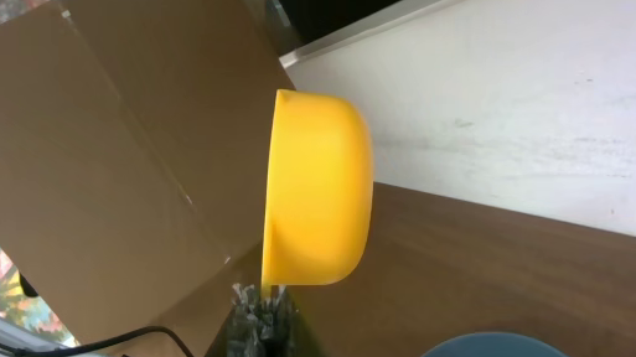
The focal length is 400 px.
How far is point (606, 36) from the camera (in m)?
0.408
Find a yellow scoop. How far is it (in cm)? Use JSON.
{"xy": [319, 195], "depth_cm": 9.5}
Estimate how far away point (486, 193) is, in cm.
70.2
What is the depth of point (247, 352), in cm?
6.3
